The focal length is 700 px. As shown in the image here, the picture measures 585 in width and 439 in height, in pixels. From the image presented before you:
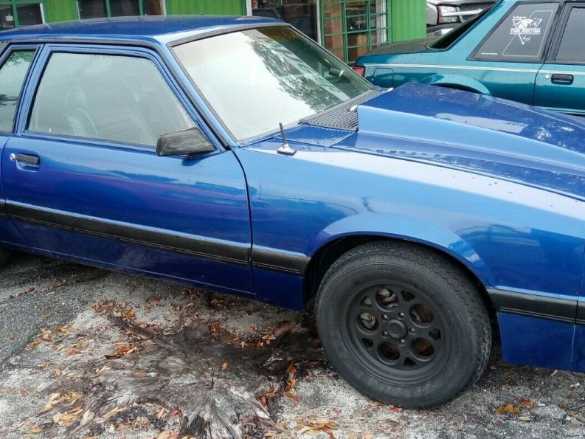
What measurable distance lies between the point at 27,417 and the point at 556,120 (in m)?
2.84

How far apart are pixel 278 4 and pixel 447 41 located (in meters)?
4.21

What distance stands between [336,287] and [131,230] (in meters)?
1.10

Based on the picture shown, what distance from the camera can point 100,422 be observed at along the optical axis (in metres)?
2.89

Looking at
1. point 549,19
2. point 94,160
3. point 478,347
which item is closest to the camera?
point 478,347

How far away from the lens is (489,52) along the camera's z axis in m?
5.52

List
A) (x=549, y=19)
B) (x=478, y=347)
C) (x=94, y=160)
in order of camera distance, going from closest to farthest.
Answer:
(x=478, y=347), (x=94, y=160), (x=549, y=19)

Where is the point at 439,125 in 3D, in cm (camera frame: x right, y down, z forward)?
(67, -43, 320)

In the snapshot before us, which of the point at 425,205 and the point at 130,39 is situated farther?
the point at 130,39

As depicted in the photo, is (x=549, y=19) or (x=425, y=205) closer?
(x=425, y=205)

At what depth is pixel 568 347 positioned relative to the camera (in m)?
2.58

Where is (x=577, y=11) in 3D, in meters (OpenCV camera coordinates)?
(2.14, -1.57, 5.31)

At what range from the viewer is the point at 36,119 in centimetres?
361

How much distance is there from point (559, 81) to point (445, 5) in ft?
32.3

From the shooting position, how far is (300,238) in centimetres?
289

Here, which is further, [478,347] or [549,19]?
[549,19]

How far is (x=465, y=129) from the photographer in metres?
3.18

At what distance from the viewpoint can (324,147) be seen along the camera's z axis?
2981 millimetres

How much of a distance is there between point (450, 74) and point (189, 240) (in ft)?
10.5

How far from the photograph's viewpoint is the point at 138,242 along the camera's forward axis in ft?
11.0

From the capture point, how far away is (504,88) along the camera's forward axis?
5.39m

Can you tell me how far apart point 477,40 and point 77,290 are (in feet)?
11.9

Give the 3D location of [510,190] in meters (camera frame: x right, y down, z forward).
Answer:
(0.81, -0.11, 2.61)
